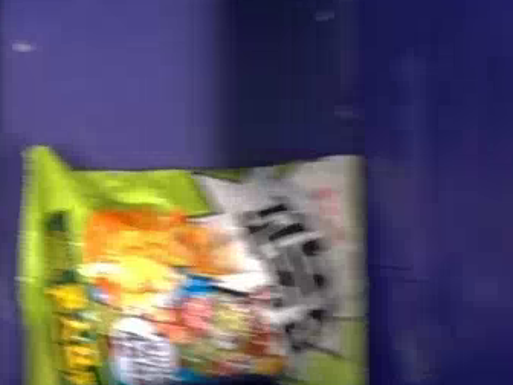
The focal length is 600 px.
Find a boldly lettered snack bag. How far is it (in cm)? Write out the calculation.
Location: (165, 280)
Edge pixels: (18, 279), (362, 272)
Size in the image = √((362 - 18)² + (279 - 272)²) = 344 px
Real size ≈ 23.1 cm
Distance = focal length · real size / size in the image = 600 · 23.1 / 344 = 40.3 cm
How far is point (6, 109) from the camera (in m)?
0.405
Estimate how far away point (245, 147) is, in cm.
44.3
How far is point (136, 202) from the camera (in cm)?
39.7
